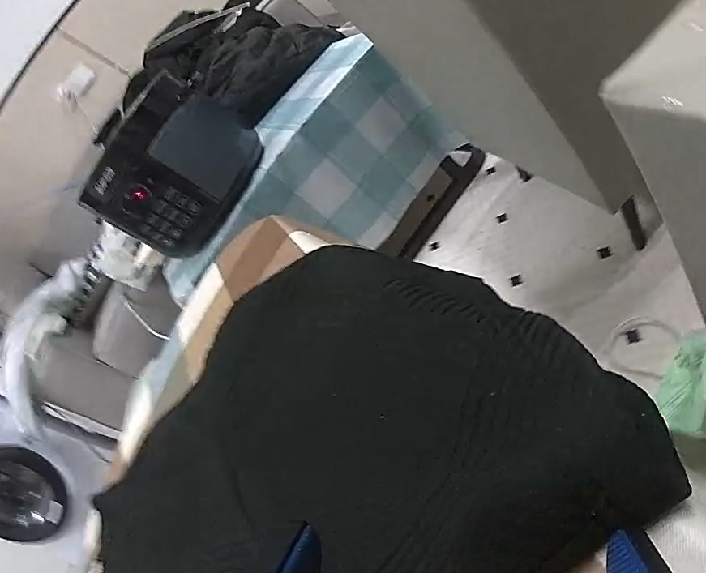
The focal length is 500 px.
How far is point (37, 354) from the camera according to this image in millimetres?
1412

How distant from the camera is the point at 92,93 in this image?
2.16 meters

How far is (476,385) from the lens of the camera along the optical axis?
6.17 inches

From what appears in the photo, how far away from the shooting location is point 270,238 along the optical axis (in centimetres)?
38.1

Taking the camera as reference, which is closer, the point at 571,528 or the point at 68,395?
the point at 571,528

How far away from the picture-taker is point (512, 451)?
0.13m

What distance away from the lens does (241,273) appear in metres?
0.39

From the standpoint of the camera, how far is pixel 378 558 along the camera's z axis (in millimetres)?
139

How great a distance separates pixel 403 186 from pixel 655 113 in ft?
2.84

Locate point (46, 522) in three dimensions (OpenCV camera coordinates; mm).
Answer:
(-1407, 878, 1701)

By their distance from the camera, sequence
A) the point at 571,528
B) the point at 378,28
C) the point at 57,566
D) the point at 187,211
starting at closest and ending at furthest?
the point at 571,528
the point at 378,28
the point at 187,211
the point at 57,566

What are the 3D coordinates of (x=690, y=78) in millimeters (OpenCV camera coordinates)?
(81, -61, 101)

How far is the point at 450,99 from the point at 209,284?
0.48m

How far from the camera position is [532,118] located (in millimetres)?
530

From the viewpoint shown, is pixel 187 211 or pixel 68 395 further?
pixel 68 395

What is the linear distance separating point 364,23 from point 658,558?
2.549 ft

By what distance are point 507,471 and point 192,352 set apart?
12.63 inches

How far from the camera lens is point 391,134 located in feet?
3.01

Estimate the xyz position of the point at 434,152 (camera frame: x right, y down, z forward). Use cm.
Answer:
(15.1, -27.2, 96.8)

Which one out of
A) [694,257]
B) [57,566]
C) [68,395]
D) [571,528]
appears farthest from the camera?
[57,566]

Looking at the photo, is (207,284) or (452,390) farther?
(207,284)

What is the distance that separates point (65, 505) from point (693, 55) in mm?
2279

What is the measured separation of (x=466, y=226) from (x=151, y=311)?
42.04 inches
